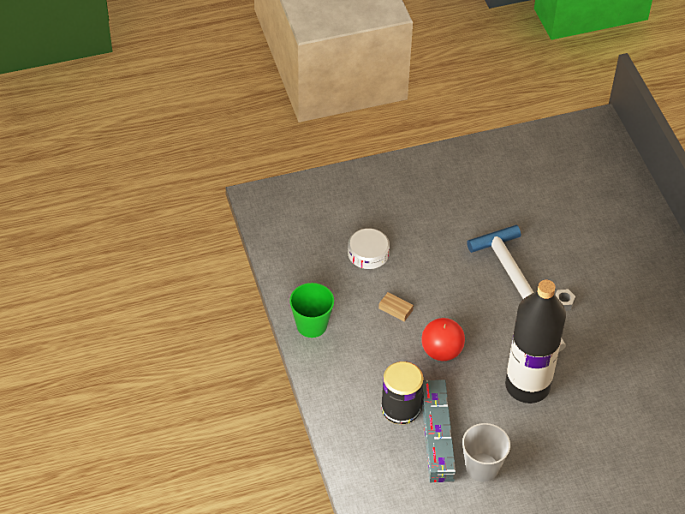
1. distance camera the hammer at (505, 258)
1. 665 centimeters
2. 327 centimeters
2. 327 centimeters
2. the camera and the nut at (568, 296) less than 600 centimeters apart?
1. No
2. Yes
2. Yes
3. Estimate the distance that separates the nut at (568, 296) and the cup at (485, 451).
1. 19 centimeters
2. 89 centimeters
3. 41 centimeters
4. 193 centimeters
3. 41 centimeters
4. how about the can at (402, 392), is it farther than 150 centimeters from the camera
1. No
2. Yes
2. Yes
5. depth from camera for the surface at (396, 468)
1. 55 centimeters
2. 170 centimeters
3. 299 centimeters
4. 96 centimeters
3. 299 centimeters
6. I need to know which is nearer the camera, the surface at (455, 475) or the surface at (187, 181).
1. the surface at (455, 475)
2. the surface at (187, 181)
1. the surface at (455, 475)
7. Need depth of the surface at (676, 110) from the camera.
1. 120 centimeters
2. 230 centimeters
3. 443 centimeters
3. 443 centimeters
